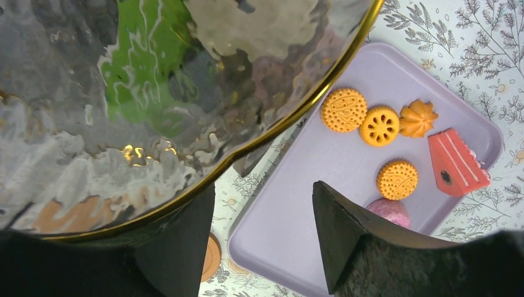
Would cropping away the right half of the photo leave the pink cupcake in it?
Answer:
no
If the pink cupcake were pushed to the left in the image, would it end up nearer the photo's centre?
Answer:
yes
